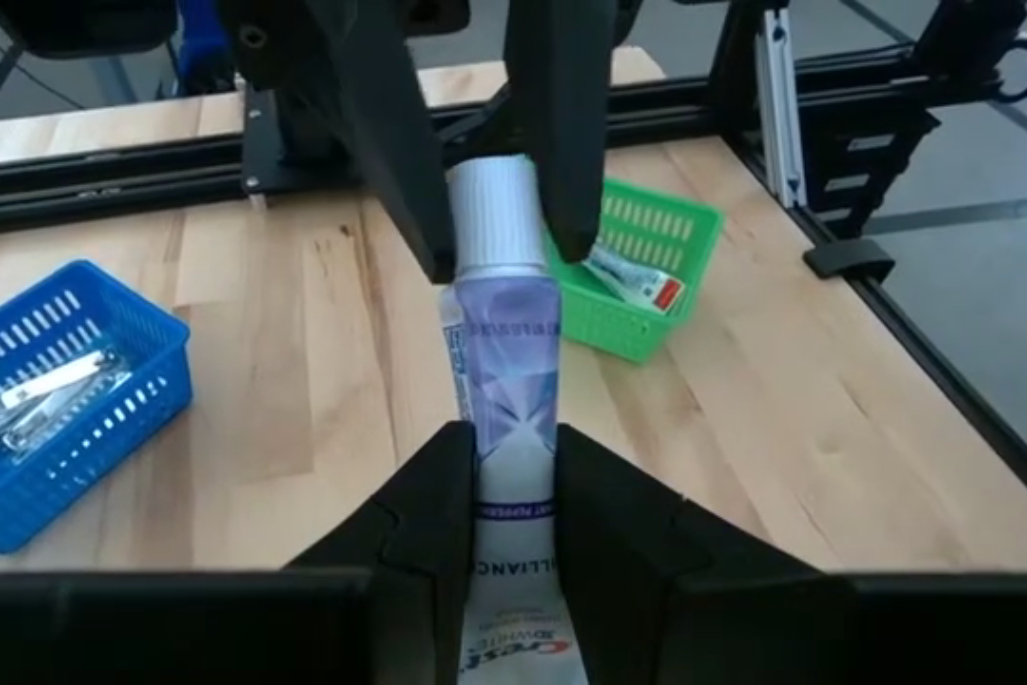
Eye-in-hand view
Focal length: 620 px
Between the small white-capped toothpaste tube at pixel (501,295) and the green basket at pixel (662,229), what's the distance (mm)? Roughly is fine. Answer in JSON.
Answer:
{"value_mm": 367}
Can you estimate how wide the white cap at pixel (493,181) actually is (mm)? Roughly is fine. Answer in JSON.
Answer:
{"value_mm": 14}
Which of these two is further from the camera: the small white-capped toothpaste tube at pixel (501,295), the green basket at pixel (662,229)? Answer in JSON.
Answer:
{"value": "green basket"}
